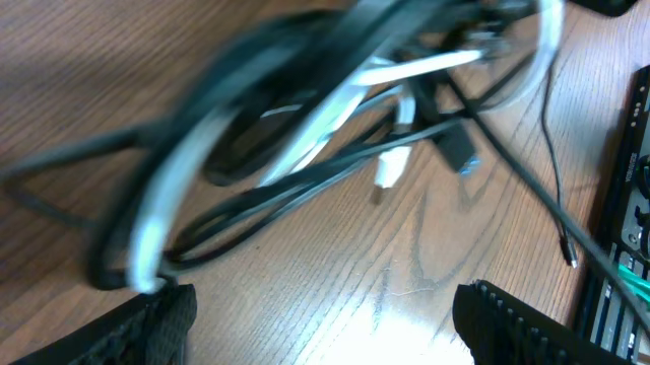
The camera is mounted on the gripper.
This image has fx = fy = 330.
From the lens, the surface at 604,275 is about 34 cm away.
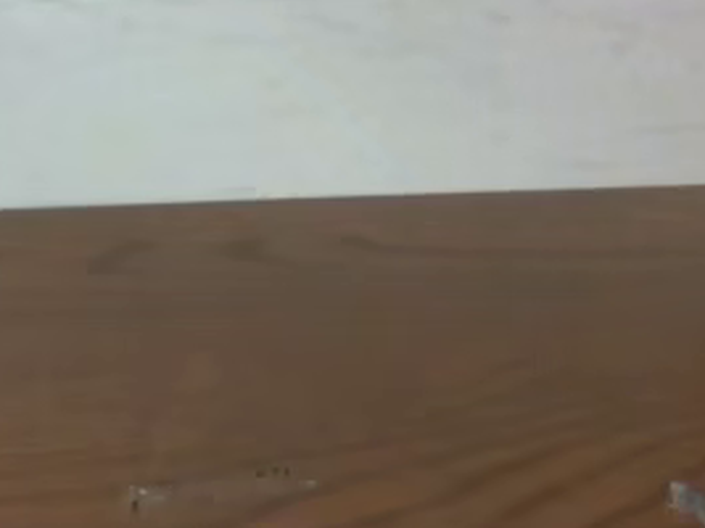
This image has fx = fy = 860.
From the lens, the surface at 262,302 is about 50 cm away.
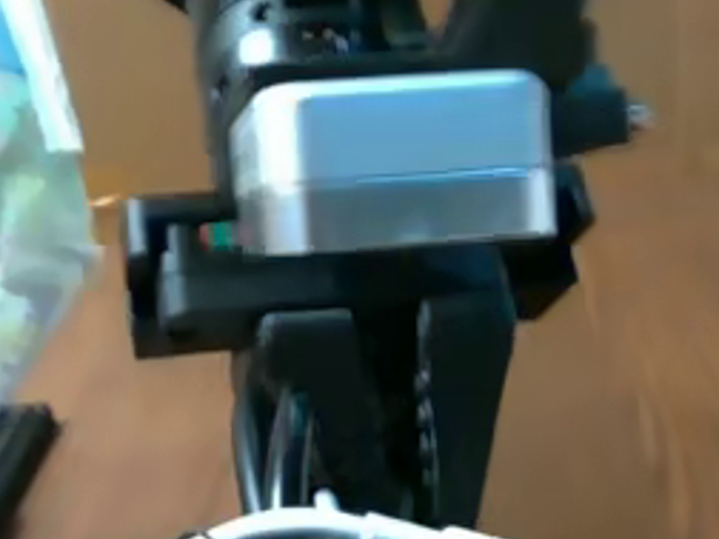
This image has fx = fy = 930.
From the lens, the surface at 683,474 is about 52 cm away.
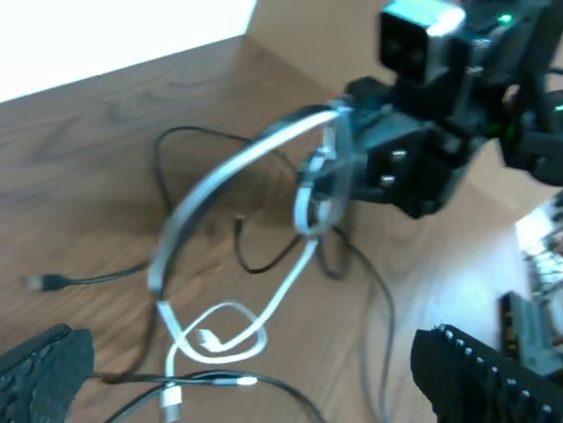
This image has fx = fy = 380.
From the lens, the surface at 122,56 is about 62 cm away.
